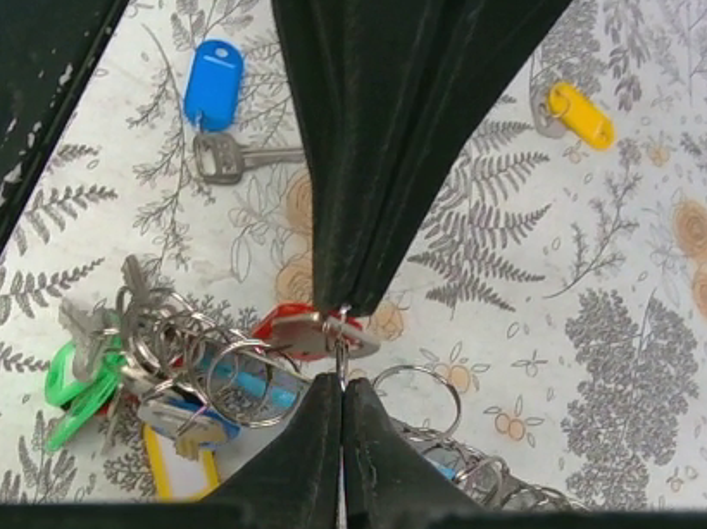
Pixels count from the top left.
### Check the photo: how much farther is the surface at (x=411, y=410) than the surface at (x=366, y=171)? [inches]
6.6

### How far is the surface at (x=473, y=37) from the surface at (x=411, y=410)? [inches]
8.1

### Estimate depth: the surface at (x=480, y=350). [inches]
12.4

